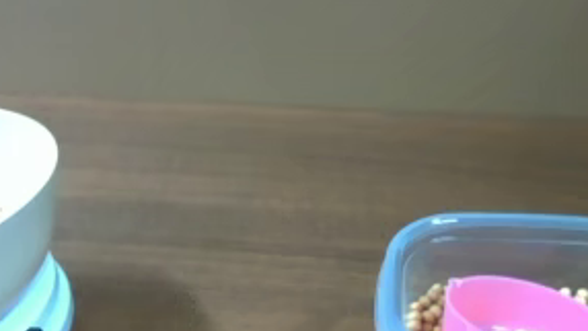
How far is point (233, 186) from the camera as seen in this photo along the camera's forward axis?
0.51m

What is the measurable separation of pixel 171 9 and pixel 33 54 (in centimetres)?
14.4

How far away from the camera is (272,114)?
62.5cm

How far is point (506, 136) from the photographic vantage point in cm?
57.5

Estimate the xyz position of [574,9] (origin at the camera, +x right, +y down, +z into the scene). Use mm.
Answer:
(248, -138, 557)

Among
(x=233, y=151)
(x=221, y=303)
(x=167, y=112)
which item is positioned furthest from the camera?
(x=167, y=112)

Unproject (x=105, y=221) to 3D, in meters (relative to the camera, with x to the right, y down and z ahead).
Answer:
(-0.126, 0.037, 0.476)

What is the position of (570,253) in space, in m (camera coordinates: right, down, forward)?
(0.141, 0.045, 0.329)

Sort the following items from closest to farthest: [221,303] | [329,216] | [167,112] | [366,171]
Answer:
1. [221,303]
2. [329,216]
3. [366,171]
4. [167,112]

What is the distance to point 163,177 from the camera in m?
0.53

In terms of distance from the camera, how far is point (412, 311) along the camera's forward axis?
1.062 feet

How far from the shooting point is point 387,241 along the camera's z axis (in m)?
0.44

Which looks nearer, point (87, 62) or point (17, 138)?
point (17, 138)

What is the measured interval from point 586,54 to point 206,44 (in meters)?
0.35

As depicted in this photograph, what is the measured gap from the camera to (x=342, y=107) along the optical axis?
25.00 inches

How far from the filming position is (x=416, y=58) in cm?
60.1

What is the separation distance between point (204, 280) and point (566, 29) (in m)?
0.38

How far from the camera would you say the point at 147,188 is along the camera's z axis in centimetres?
51.3

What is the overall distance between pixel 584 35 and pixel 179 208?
14.89 inches

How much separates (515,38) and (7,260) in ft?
1.47

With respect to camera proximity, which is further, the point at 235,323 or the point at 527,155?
the point at 527,155

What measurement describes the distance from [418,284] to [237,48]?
1.171 ft

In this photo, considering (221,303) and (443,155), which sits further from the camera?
(443,155)
